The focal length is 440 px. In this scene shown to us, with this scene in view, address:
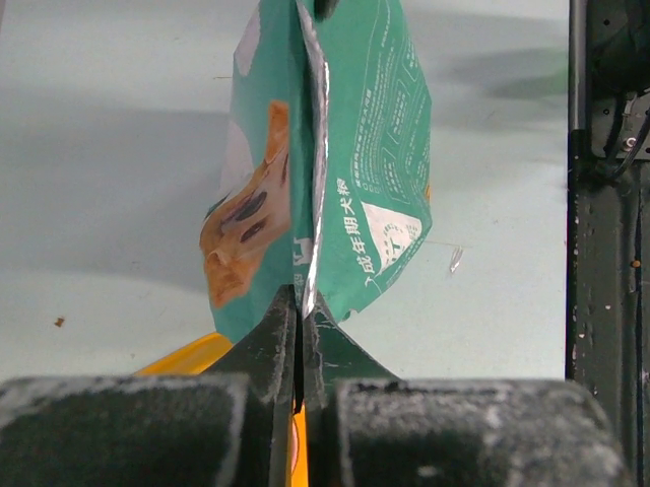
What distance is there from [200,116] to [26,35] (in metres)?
0.277

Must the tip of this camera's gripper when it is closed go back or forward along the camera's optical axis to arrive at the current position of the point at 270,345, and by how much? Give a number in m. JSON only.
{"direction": "back", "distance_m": 0.056}

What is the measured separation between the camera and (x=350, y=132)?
0.623 feet

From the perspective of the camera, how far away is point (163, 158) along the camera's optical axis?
51.1 centimetres

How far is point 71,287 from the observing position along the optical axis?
0.498 meters

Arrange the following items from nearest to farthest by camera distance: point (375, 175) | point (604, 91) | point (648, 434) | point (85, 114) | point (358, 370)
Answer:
point (358, 370) → point (375, 175) → point (648, 434) → point (604, 91) → point (85, 114)

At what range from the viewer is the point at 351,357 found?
87mm

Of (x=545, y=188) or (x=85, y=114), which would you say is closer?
(x=545, y=188)

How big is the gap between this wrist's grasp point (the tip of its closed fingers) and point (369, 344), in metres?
0.328

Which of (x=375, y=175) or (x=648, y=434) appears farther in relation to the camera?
(x=648, y=434)

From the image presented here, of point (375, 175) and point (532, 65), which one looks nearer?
point (375, 175)

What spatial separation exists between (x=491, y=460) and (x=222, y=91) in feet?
1.775

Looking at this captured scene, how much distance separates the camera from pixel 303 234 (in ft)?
0.385

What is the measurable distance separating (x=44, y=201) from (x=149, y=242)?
0.151 m

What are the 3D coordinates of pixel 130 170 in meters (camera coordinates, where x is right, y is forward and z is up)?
(-0.233, 0.513, 0.087)

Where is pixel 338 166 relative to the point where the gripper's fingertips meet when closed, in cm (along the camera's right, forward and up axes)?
(1.4, 2.7, 4.9)

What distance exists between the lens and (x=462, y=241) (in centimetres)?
46.8

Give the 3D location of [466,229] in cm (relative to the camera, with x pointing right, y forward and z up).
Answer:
(15.0, 46.9, 1.5)

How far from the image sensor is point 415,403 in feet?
0.108

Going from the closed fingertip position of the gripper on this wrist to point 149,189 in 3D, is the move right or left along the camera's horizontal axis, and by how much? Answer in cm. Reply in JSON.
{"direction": "left", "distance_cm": 19.9}

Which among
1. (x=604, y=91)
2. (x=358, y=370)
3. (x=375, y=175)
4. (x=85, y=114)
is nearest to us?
(x=358, y=370)

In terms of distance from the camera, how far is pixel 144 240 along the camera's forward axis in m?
0.498

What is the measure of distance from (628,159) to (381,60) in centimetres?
35.2

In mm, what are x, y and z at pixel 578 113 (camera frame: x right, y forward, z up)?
(270, 474, 139)

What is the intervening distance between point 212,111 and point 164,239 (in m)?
0.163

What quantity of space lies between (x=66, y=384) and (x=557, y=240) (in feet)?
1.640

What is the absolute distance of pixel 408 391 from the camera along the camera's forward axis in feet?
0.110
